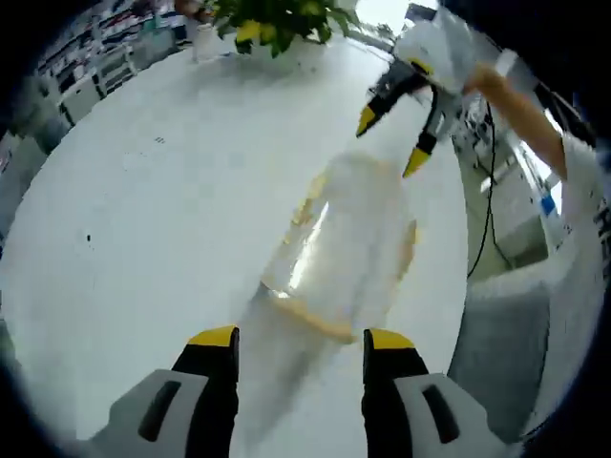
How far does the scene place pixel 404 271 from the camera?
25.2cm

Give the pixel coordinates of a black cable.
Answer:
[488,217]

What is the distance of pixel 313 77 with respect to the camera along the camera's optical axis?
430mm

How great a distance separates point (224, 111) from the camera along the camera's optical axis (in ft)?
1.02

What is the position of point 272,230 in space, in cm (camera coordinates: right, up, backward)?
(-3.4, 0.7, -23.7)

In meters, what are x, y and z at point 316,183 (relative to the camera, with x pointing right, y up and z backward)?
(0.021, 0.074, -0.277)

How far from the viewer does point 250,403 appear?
15.2 cm

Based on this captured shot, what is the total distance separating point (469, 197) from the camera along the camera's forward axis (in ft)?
5.00

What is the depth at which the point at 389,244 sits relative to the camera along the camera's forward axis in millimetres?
263

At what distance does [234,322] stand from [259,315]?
0.03m

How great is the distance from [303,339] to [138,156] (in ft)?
1.24

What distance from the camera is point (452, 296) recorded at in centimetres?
25.3

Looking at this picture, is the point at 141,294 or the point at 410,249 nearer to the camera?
the point at 141,294

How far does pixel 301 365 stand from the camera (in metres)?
0.18

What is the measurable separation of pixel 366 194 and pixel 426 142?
0.405 feet

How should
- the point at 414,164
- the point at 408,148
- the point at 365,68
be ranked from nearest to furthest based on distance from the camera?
the point at 414,164 < the point at 408,148 < the point at 365,68

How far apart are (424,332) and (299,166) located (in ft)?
0.99

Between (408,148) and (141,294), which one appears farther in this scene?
(408,148)
